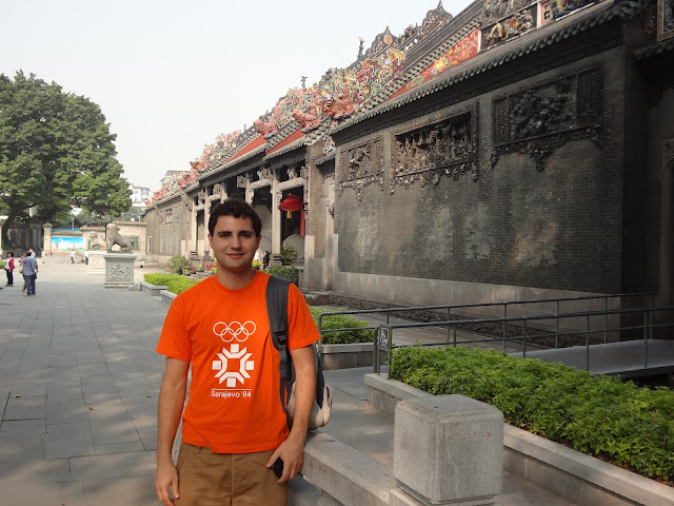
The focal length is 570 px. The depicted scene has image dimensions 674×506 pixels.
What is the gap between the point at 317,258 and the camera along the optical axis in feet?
64.8

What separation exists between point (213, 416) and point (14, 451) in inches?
138

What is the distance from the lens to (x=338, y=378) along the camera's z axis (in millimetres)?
7578

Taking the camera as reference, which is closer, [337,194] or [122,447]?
[122,447]

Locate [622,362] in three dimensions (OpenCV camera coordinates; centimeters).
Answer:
(372, 142, 743)

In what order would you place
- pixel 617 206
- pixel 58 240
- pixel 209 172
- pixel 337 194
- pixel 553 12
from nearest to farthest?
pixel 617 206, pixel 553 12, pixel 337 194, pixel 209 172, pixel 58 240

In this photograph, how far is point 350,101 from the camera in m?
18.1

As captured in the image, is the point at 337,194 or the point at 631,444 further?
the point at 337,194

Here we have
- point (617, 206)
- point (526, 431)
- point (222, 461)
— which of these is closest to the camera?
point (222, 461)

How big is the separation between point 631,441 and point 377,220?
502 inches

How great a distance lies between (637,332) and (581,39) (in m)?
5.01

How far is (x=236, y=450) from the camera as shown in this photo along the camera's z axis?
211 centimetres

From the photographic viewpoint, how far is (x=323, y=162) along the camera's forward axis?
19531mm

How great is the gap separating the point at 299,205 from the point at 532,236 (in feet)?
40.9

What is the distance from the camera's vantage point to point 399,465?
83.6 inches

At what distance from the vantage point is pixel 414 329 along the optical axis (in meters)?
13.0

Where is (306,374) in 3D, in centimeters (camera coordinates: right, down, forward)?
(-12, 47, 220)

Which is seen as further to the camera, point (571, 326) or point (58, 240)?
point (58, 240)

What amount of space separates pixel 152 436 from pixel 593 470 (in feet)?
11.9

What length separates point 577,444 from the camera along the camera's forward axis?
3.92 m

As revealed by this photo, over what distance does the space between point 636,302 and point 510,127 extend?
4.12m

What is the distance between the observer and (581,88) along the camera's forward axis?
9.79 m

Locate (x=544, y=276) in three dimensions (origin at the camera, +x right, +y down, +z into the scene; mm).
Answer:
(3779, 430, 10367)
